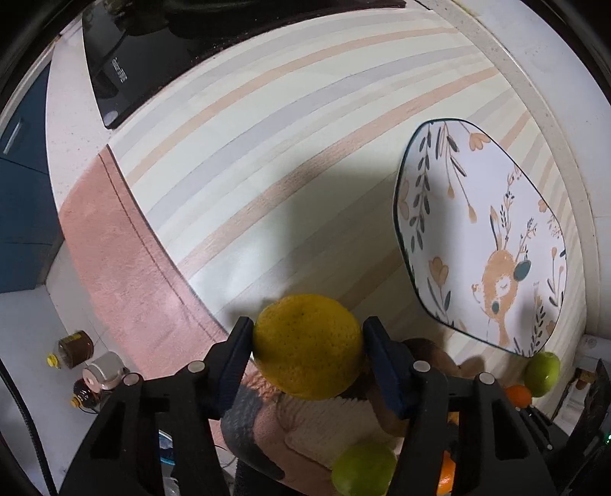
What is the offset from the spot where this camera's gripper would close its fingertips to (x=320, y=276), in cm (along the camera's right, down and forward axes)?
(0.9, -2.4, 1.7)

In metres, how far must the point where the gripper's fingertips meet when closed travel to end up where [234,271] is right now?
0.054

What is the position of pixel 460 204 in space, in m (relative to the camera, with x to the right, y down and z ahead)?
(0.118, -0.042, 0.149)

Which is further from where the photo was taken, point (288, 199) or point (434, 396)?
point (288, 199)

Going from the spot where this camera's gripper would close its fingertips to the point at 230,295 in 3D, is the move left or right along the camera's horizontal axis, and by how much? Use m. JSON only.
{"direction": "left", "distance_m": 0.048}

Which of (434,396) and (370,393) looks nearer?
(434,396)

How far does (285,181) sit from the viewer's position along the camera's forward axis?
14.4 cm

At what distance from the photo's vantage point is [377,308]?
0.498 feet

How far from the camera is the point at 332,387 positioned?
0.099 meters

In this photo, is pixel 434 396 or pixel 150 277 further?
pixel 150 277

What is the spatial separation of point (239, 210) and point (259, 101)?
0.085 meters

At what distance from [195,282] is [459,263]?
0.617 feet

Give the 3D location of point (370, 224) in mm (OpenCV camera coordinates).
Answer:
(42, -23, 150)

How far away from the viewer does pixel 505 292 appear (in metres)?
0.157

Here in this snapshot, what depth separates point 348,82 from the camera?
147 millimetres

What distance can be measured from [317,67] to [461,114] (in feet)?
0.471

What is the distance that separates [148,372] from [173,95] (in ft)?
0.726

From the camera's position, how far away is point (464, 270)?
151 millimetres

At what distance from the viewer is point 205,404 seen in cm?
6.2

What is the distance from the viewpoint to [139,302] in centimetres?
13.5

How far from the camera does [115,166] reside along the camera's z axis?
12.9 cm

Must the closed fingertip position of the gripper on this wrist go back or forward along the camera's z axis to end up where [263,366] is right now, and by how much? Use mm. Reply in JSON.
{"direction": "back", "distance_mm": 25}

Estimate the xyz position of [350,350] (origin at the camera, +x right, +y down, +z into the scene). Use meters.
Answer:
(0.020, 0.042, 0.101)

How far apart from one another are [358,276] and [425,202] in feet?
0.230

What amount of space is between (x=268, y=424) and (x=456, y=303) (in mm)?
167
